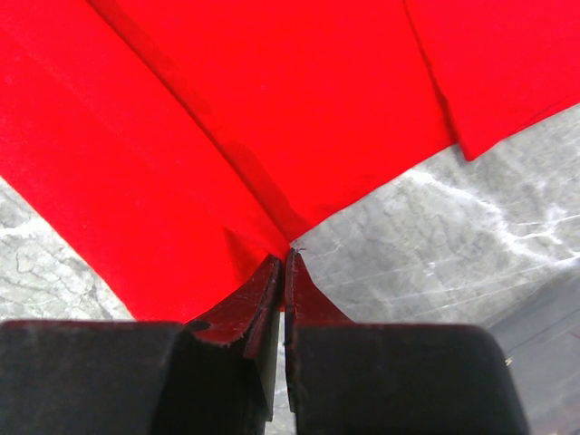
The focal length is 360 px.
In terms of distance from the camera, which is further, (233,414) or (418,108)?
(418,108)

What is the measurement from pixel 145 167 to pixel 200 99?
37 mm

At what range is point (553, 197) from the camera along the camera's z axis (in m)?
0.17

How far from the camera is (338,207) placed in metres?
0.16

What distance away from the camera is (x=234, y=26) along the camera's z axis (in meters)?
0.13

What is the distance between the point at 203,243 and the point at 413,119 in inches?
4.24

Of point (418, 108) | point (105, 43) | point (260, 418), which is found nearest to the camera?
point (260, 418)

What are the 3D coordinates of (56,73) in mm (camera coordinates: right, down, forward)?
(-90, -53, 133)

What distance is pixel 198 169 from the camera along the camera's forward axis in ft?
0.48

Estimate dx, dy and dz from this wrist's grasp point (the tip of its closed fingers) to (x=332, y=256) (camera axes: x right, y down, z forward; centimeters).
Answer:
(2.2, 0.2, 2.4)

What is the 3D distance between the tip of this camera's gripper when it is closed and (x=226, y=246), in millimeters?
32

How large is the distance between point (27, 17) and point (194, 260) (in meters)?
0.11

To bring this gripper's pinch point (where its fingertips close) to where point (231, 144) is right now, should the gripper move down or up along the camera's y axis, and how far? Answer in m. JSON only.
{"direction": "up", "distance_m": 0.048}

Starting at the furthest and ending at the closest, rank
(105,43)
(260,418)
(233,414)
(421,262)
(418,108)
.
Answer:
1. (421,262)
2. (418,108)
3. (105,43)
4. (260,418)
5. (233,414)

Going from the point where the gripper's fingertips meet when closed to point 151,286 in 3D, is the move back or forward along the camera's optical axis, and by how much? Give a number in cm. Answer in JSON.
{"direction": "forward", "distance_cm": 1.9}

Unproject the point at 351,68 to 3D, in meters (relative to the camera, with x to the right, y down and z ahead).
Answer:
(0.022, -0.059, 0.142)

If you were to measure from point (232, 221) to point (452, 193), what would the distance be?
10.3cm

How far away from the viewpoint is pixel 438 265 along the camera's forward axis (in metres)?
0.18

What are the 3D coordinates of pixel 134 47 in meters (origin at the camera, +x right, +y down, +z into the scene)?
(-0.061, -0.063, 0.133)

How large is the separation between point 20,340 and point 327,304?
0.220 ft

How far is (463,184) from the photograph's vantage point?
0.17 metres

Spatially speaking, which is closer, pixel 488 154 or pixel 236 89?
pixel 236 89

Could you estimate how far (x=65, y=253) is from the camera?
0.525 feet

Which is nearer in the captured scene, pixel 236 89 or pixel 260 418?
pixel 260 418

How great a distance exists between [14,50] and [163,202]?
7.6 centimetres

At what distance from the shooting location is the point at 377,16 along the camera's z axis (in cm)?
13.6

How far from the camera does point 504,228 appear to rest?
6.96 inches
